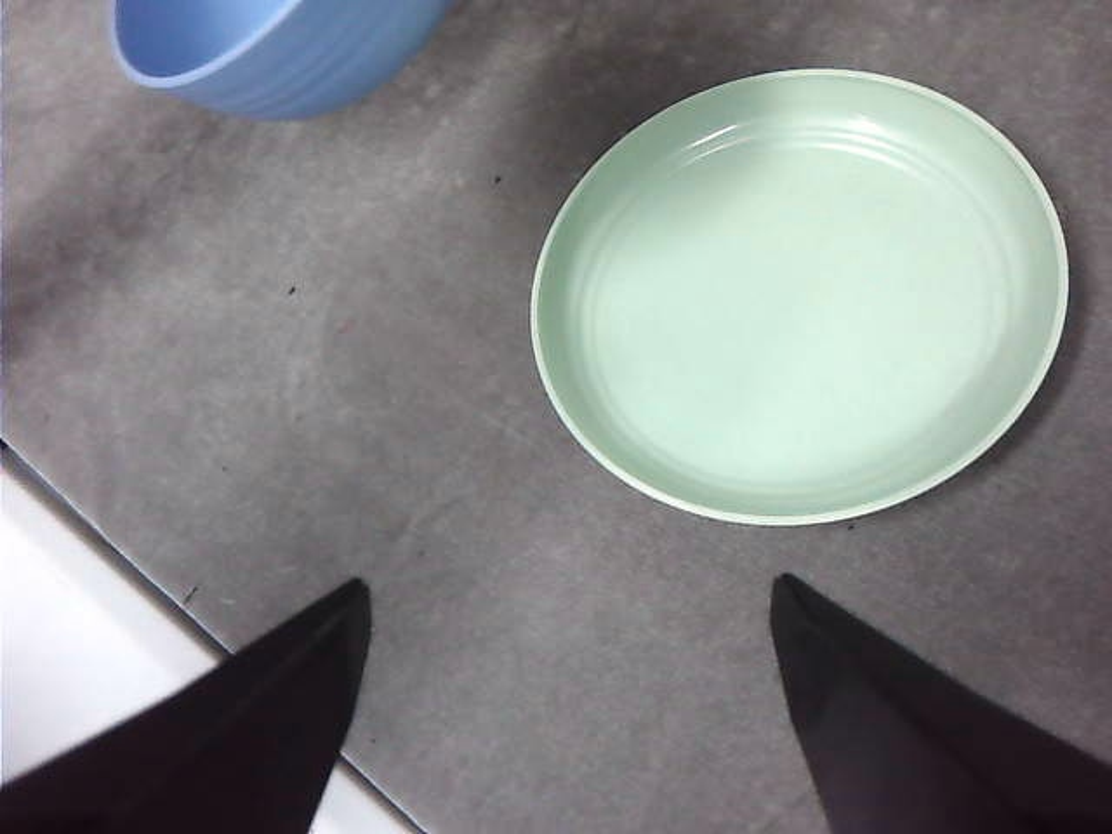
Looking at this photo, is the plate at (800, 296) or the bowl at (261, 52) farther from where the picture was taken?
The plate is deeper.
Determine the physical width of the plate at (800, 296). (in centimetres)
I'd estimate 20.1 cm.
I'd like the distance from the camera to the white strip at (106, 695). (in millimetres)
It's roughly 350 mm from the lens.
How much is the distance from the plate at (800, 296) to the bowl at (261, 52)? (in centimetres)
About 21.7 cm.
